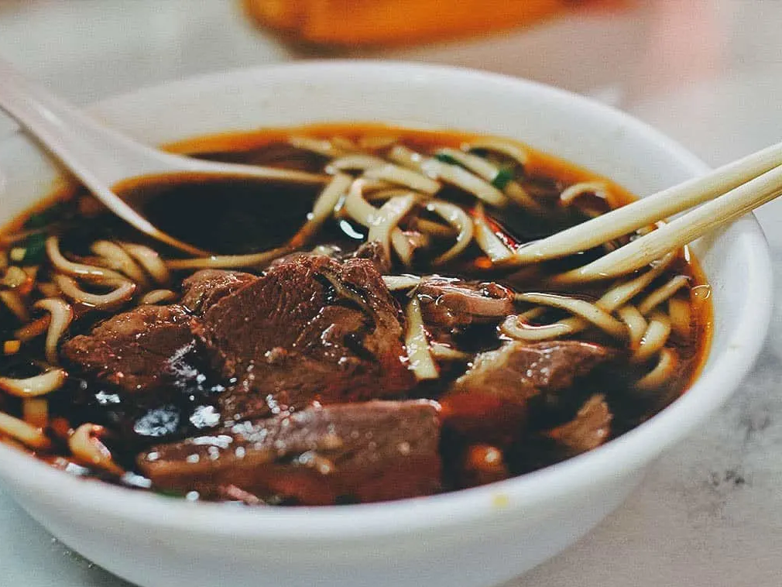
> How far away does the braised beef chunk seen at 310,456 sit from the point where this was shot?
27.8 cm
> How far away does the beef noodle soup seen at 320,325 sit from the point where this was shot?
32.0 cm
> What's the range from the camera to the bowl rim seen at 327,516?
24.3 cm
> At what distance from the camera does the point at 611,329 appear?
32.7 cm
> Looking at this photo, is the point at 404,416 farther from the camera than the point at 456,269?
no
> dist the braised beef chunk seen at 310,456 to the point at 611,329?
9.1 cm
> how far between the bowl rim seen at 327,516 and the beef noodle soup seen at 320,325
8.4 cm
